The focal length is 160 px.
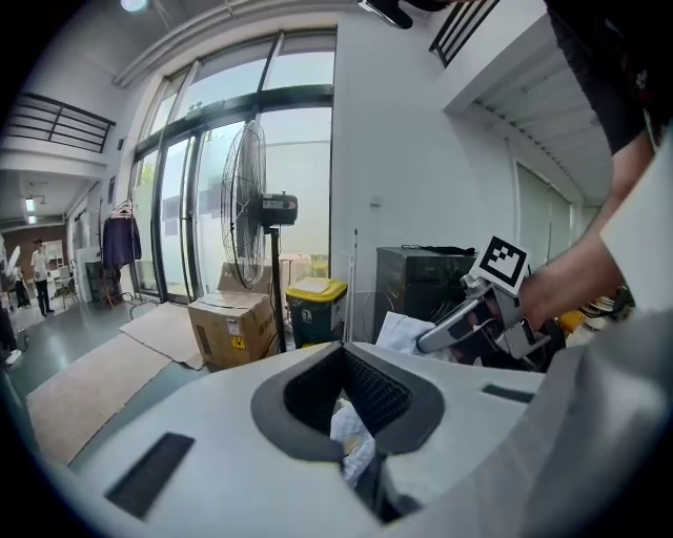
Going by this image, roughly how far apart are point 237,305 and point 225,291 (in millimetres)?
313

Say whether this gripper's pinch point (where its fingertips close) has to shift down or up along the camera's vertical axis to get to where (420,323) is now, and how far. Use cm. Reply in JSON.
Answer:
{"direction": "down", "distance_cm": 3.4}

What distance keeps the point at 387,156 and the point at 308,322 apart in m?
1.492

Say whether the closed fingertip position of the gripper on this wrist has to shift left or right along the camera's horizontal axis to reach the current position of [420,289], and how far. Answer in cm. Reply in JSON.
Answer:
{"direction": "right", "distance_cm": 33.3}

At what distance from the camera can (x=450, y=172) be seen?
1.213 meters

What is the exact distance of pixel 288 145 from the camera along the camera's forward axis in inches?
56.06

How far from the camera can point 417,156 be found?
3.879ft

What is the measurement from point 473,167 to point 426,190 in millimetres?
721

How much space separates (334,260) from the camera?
131.5 cm

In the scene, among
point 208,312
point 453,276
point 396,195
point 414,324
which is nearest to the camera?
point 414,324

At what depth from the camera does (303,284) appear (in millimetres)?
1151

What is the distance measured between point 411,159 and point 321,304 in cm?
142.8

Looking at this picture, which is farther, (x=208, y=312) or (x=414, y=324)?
(x=208, y=312)

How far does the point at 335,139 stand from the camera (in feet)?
3.741

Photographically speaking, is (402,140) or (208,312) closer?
(208,312)

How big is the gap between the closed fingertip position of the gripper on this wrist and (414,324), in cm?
15.7

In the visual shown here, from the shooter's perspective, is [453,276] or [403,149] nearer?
[453,276]

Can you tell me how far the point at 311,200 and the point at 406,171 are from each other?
92.3 cm

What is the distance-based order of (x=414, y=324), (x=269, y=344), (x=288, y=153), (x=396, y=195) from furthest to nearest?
(x=288, y=153), (x=396, y=195), (x=269, y=344), (x=414, y=324)

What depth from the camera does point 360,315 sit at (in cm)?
119.7

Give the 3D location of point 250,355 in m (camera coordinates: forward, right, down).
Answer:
(0.832, -0.544, 0.567)

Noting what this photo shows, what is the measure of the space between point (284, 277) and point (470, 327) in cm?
143.6

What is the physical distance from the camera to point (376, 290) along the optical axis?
42.42 inches

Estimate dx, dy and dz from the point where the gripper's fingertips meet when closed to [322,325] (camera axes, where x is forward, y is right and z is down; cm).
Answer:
(93.6, -11.9, 36.4)

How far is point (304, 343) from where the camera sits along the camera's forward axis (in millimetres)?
1144

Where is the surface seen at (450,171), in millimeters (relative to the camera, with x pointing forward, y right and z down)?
(1211, 1078, -896)

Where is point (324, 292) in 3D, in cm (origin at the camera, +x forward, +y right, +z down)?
(101.5, -9.2, 18.2)
